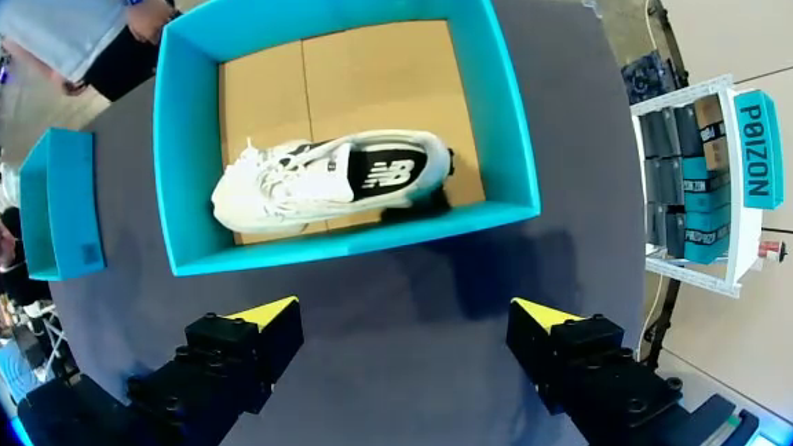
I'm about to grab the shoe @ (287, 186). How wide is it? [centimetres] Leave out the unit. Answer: 7.2
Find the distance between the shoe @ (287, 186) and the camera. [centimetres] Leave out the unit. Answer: 27.1
